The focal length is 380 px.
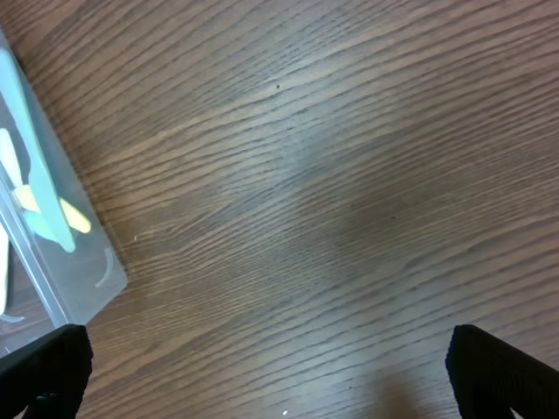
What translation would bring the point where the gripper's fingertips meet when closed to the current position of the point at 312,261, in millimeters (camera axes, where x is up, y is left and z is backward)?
(-6, -30, -205)

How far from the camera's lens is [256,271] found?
0.31 metres

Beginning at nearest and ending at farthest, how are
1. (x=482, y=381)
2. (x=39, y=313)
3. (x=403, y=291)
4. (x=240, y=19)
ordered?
1. (x=482, y=381)
2. (x=240, y=19)
3. (x=403, y=291)
4. (x=39, y=313)

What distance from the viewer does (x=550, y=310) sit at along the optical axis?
0.28 meters

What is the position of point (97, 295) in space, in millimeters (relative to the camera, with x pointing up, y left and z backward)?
(-71, 151, -306)

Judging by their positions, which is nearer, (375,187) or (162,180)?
(375,187)

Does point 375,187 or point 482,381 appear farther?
point 375,187

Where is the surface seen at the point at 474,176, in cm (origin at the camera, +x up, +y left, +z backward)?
(2.4, -13.8, -27.3)

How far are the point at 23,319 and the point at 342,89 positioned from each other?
35.5 cm

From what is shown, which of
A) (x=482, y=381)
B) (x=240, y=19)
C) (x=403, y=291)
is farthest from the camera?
(x=403, y=291)

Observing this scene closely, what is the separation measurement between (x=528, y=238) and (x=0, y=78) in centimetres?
42.1

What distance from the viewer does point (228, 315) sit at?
0.32 metres

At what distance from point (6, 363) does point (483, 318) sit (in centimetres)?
30.8

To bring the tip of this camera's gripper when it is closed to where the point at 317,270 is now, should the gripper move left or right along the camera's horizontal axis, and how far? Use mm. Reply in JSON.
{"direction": "right", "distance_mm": 34}

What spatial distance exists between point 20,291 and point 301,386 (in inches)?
10.72

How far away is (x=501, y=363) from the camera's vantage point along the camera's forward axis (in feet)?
0.25

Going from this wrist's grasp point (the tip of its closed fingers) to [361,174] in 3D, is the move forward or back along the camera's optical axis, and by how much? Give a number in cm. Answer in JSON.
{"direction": "forward", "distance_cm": 18.8}

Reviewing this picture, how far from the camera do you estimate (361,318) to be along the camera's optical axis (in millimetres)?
304

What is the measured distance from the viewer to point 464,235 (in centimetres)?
28.1

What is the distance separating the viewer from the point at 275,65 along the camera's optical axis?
276 millimetres

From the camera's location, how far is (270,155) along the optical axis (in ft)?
0.95

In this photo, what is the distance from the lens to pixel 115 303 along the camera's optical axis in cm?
33.2

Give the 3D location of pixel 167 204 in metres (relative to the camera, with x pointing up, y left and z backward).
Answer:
(0.004, 0.093, -0.308)

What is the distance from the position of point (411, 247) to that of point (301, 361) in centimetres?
13.2

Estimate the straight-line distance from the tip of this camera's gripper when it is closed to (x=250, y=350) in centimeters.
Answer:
24.4

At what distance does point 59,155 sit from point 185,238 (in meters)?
0.13
